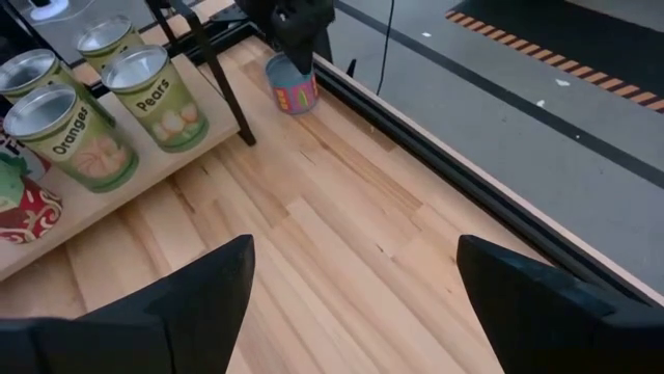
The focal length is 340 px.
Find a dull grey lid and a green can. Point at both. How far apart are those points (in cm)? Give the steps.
Dull grey lid: at (26, 67), depth ≈ 36.2 cm
Green can: at (109, 35), depth ≈ 37.5 cm
Difference across the image ≈ 9.0 cm
Depth difference = 37.5 - 36.2 = 1.3 cm
Distance = √(difference across the image² + depth difference²) = √(9.0² + 1.3²) = 9.1 cm
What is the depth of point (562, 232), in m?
0.320
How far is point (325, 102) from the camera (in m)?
0.477
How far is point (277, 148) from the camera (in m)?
0.444
